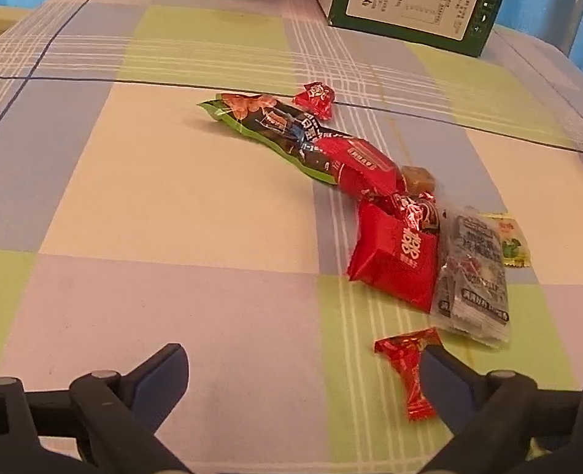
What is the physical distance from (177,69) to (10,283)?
228 mm

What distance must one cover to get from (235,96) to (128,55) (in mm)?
129

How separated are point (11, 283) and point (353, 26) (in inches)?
17.38

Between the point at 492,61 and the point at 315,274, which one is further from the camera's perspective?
the point at 492,61

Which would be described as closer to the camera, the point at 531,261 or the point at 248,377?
the point at 248,377

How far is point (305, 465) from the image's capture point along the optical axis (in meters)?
0.169

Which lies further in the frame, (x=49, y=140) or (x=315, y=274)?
(x=49, y=140)

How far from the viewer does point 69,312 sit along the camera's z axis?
194 mm

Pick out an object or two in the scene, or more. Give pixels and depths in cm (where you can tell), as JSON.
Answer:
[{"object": "red packet", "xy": [394, 256], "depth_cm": 21.7}, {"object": "small red candy", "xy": [407, 373]}, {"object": "long green-and-red packet", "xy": [269, 128], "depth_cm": 29.5}, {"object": "grey packet", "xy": [474, 275], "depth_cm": 22.7}]

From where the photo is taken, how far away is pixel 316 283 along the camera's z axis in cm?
23.4

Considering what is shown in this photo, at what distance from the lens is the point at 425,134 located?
0.359 meters

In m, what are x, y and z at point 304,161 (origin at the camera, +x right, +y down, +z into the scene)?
(0.008, -0.047, 0.288)

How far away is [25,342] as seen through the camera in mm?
178

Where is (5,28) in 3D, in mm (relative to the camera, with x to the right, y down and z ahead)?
(-648, -469, 816)

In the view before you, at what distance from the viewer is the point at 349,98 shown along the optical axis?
0.370m

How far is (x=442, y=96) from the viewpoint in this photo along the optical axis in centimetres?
41.1

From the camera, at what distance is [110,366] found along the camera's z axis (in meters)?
0.181

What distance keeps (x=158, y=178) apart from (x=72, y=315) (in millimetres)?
102
